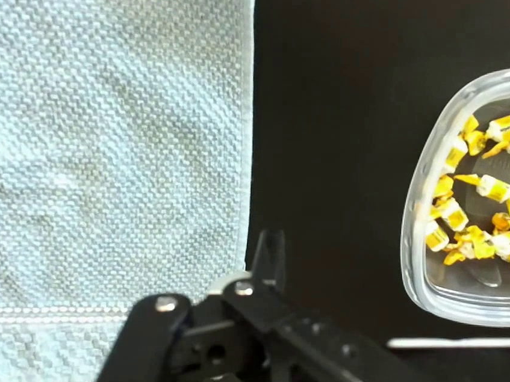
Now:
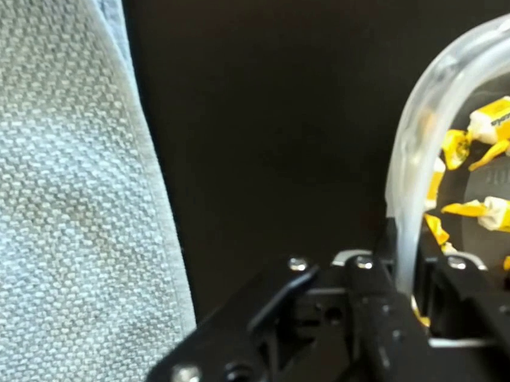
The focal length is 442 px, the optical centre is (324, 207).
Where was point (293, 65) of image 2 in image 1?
[363, 64]
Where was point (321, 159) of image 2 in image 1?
[365, 133]
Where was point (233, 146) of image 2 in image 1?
[308, 112]
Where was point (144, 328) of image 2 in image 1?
[210, 233]
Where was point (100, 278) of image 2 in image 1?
[188, 190]
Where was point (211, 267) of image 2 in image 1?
[269, 197]
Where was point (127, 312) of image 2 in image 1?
[202, 219]
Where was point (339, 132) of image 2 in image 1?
[382, 116]
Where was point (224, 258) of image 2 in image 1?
[280, 192]
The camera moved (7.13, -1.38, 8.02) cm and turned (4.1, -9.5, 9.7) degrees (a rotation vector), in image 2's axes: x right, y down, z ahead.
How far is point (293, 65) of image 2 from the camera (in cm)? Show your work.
In image 1: (363, 64)
Lens distortion: small
Without the rotation = (363, 64) rotated by (-4.1, 9.5, -9.7) degrees = (414, 84)
Disparity in x = 414 - 293 = 121 px
Pixels from centre = 414 - 324 = 90 px
Depth = (focal length × move right - pixels from centre × move ahead) / disparity = (442 × 7.13 - 90 × 8.02) / 121 = (3151.46 - 721.8) / 121 = 2429.66 / 121 = 20.1 cm
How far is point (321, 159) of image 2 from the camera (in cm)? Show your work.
In image 1: (365, 133)
Lens distortion: small
Without the rotation = (365, 133) rotated by (-4.1, 9.5, -9.7) degrees = (429, 151)
Disparity in x = 429 - 321 = 108 px
Pixels from centre = 429 - 324 = 105 px
Depth = (focal length × move right - pixels from centre × move ahead) / disparity = (442 × 7.13 - 105 × 8.02) / 108 = (3151.46 - 842.1) / 108 = 2309.36 / 108 = 21.4 cm
